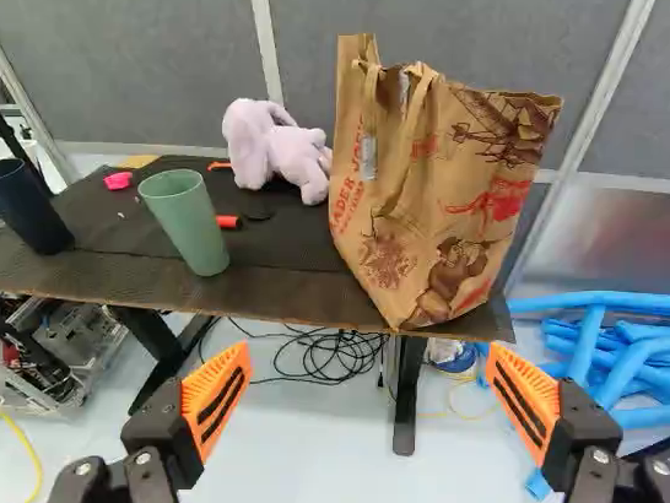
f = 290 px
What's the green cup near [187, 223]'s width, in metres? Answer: 0.084 m.
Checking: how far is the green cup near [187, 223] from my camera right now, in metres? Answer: 0.456 m.
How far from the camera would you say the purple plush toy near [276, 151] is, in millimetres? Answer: 683 mm.
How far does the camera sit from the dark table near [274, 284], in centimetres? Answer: 53.0 cm.
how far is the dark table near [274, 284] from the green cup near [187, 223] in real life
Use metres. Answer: 0.163 m.
